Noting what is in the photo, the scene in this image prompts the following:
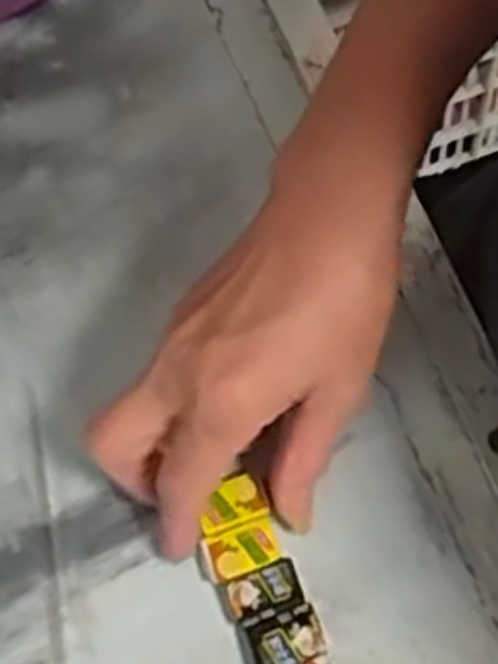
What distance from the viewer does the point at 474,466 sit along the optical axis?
41.1 cm

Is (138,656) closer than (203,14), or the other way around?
(138,656)

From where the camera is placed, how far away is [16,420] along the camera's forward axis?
0.434 m

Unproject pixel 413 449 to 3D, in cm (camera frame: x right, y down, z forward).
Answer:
(6.5, 4.5, 41.2)

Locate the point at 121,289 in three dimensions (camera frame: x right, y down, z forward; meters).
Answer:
(-0.055, -0.020, 0.459)

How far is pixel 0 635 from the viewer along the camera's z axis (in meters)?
0.401

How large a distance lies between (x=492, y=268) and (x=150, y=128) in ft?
0.568

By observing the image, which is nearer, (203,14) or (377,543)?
(377,543)

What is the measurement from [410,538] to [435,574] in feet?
0.051

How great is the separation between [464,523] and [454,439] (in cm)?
3.2

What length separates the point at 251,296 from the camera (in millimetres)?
351

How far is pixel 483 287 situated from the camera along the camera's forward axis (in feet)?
1.461

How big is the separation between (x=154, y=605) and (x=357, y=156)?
0.596 ft

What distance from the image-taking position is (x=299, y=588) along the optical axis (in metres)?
0.394

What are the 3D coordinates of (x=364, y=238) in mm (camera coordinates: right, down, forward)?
(39, -32, 347)

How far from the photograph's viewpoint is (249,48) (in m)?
0.499

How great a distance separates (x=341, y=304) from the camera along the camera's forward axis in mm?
349

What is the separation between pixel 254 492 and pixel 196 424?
0.216 feet

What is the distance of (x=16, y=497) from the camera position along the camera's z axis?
0.421m

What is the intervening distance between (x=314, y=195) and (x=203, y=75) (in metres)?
0.171
